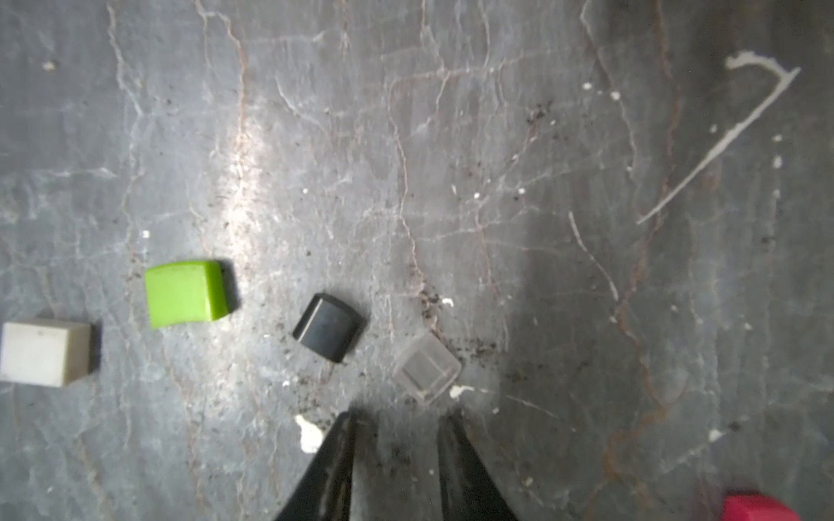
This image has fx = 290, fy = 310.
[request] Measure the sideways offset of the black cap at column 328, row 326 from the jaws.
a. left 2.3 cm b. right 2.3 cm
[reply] a
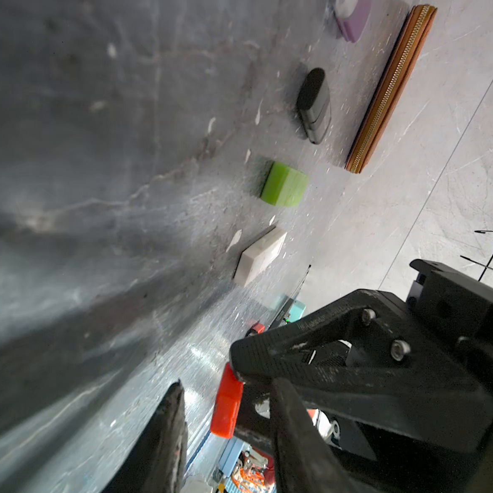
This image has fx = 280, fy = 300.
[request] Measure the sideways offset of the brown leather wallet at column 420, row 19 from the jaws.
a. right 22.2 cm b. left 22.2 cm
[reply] a
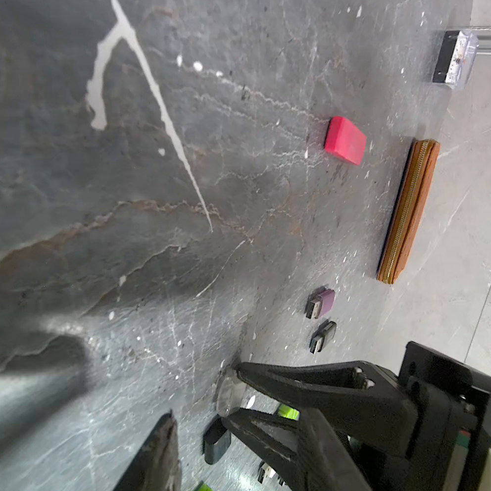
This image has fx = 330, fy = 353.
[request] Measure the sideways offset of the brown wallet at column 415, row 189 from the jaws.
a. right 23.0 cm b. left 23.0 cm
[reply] a
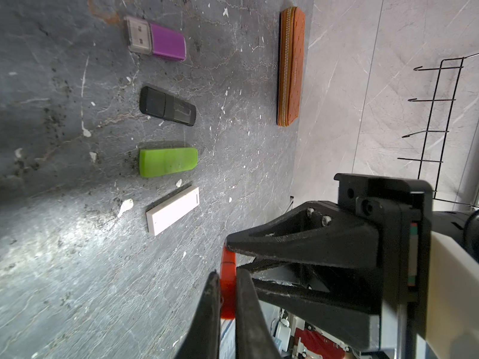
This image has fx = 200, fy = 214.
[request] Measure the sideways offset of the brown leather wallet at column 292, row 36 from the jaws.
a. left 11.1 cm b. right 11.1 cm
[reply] b
